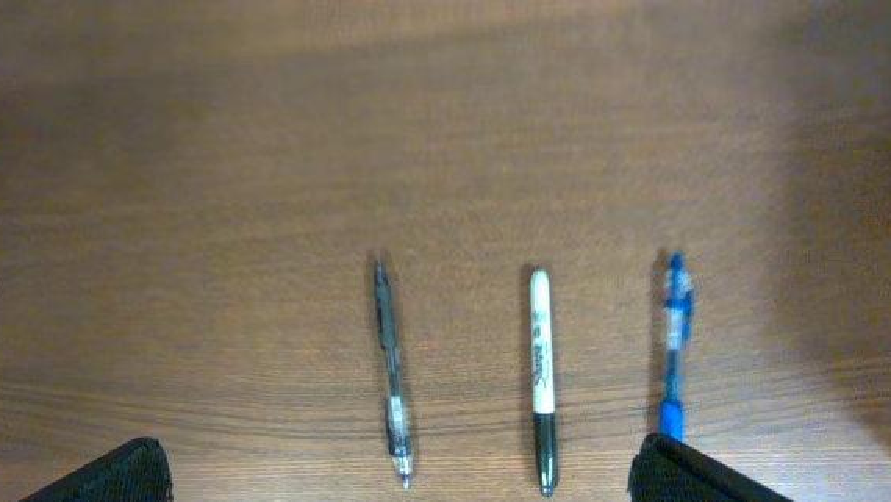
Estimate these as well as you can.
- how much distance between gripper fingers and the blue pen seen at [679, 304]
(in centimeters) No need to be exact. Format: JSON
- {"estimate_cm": 27}
